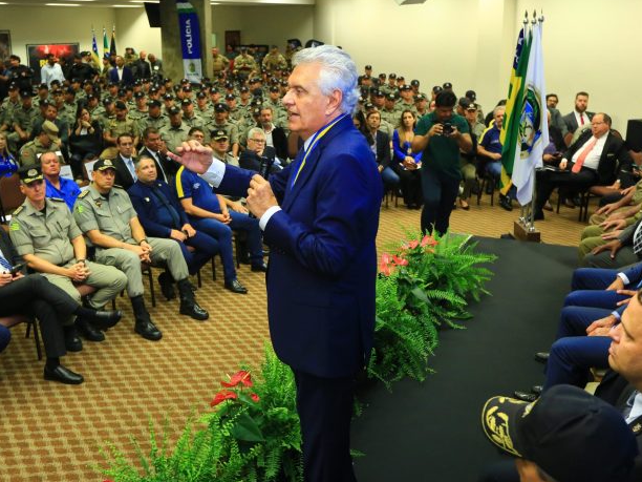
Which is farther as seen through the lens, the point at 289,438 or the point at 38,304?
the point at 38,304

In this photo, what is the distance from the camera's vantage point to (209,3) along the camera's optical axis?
13.9 m

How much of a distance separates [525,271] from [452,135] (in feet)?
3.96

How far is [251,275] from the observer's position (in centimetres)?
585

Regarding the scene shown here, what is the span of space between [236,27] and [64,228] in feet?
63.1

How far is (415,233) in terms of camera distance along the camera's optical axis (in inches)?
190

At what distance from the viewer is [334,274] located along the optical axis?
67.6 inches

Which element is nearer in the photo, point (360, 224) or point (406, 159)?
point (360, 224)

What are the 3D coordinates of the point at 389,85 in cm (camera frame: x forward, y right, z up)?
(1284, 134, 304)

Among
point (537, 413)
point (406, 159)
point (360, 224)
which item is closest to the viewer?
point (537, 413)

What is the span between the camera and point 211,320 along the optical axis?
4.86 meters

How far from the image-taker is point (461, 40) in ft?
45.9

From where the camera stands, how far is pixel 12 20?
57.7ft

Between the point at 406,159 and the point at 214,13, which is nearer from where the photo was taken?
the point at 406,159

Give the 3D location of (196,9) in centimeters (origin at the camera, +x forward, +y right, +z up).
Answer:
(1387, -267, 496)

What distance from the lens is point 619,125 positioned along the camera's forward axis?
411 inches

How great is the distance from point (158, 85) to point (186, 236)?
287 inches

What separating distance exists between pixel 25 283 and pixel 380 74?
1359 cm

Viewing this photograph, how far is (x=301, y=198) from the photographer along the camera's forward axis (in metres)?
1.81

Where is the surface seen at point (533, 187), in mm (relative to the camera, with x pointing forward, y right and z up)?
(5935, 1891, 480)

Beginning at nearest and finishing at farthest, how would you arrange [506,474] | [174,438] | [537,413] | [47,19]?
[537,413] → [506,474] → [174,438] → [47,19]

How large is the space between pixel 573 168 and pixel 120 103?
5.52m

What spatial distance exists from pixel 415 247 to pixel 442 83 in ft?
36.8
